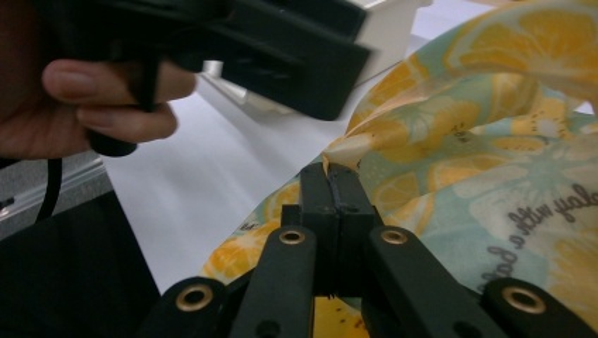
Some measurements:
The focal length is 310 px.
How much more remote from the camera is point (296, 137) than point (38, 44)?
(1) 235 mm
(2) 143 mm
(2)
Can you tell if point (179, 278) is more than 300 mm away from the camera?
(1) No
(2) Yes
(1)
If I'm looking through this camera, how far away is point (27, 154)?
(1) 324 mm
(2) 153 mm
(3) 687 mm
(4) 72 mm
(2)
